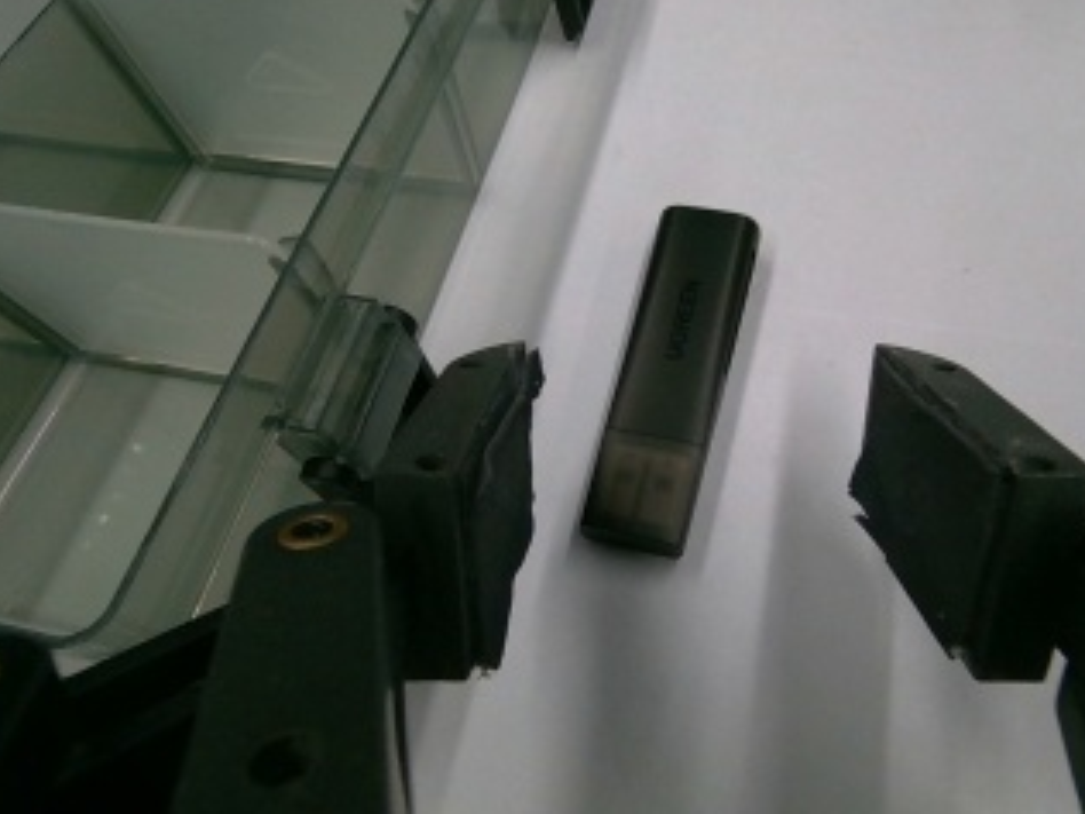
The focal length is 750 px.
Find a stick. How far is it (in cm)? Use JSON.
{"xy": [671, 379], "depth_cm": 12.1}
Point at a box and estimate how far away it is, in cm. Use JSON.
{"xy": [128, 249], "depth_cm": 9.9}
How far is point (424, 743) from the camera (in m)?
0.10
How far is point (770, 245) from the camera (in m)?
0.14
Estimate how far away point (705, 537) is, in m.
0.12
